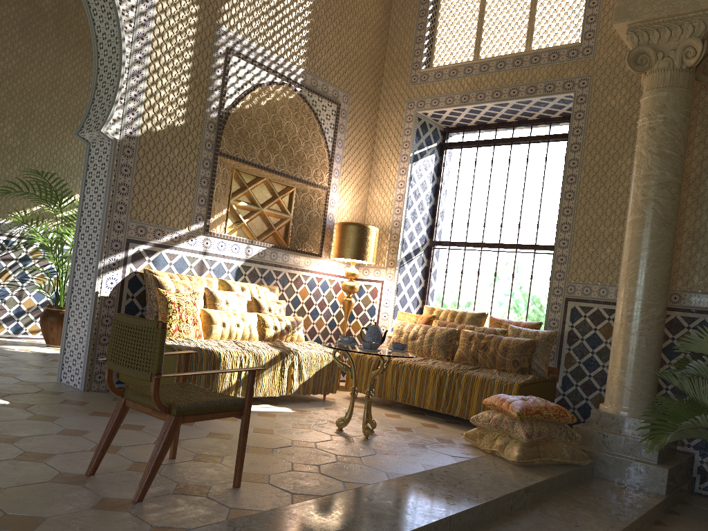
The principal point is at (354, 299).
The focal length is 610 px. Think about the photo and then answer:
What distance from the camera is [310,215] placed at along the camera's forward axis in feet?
34.2

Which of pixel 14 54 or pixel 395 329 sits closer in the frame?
pixel 395 329

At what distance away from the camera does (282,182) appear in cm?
1000

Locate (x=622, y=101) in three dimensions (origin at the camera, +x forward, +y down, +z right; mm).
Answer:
(8608, -2790, 3777)

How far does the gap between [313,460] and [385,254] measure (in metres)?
5.90

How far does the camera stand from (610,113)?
8.70 meters

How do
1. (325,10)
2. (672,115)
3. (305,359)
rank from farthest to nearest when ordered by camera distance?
1. (325,10)
2. (305,359)
3. (672,115)

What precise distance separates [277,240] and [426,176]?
3.13 metres

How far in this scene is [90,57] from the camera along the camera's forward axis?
40.2 ft

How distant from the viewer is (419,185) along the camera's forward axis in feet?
36.5

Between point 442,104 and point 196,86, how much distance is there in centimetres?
428

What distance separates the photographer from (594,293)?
8628mm

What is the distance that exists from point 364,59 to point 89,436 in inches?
321

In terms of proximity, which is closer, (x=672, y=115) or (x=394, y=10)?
(x=672, y=115)

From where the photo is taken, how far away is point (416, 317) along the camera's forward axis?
9.97m

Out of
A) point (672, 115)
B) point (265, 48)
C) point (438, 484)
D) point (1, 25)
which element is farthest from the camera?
point (1, 25)

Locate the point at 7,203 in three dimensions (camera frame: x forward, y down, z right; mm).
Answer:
(11322, -1777, -6413)

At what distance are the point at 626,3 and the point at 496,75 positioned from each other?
8.32 ft

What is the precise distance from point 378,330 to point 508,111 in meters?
5.27

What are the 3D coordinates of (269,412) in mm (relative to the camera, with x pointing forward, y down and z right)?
(7649, 1408, -1050)

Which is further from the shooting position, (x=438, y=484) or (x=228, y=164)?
(x=228, y=164)

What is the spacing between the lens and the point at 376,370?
265 inches

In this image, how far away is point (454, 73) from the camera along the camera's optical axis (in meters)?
10.4
